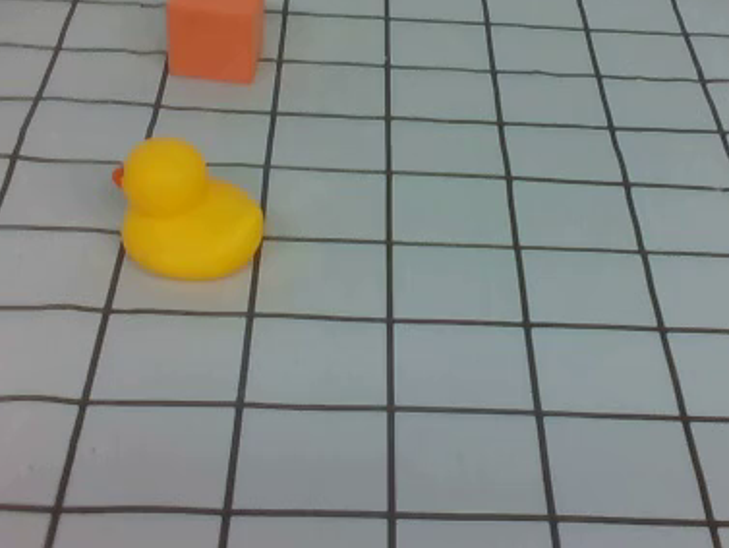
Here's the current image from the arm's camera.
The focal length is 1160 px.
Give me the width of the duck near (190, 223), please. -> Around 5.0 centimeters.
